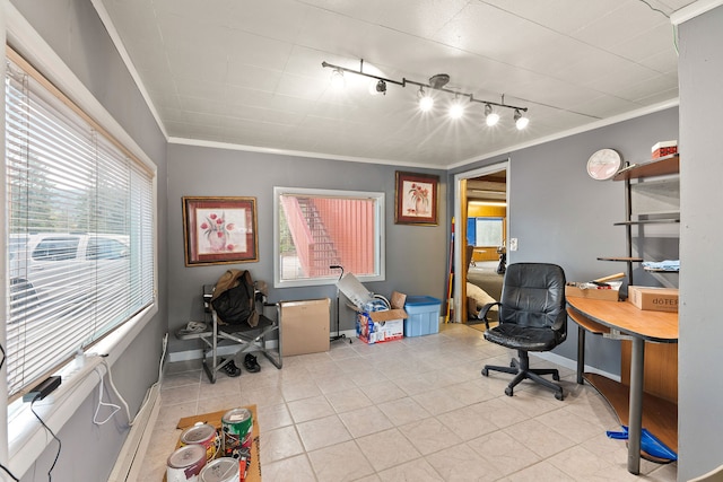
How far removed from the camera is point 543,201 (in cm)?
347

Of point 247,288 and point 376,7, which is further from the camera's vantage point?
point 247,288

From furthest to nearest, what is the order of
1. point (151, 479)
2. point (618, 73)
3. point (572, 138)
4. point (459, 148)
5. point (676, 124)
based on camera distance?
point (459, 148), point (572, 138), point (676, 124), point (618, 73), point (151, 479)

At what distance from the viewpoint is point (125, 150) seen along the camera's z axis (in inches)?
72.0

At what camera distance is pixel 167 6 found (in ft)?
4.81

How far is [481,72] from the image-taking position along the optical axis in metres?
2.07

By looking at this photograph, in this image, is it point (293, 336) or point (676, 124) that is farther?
point (293, 336)

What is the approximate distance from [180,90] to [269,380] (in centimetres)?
253

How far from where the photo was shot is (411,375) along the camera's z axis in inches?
120

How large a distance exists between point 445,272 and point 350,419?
303cm

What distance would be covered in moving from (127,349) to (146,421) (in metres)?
0.64

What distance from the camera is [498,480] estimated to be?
1.74m

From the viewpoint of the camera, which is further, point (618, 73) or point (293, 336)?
point (293, 336)

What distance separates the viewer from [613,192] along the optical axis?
2.87 metres

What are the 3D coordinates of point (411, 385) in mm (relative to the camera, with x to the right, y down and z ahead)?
(453, 1303, 2836)

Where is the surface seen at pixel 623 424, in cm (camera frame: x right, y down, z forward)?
(177, 124, 213)

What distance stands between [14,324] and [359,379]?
252 centimetres

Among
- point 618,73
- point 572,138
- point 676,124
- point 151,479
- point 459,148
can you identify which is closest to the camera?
point 151,479

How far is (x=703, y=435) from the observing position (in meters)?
1.48

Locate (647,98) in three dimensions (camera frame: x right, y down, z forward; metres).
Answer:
(2.24, -1.11, 2.46)

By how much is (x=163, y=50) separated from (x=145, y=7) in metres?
0.36

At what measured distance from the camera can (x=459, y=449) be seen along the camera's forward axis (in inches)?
78.0

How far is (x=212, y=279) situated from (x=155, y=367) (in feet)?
3.58
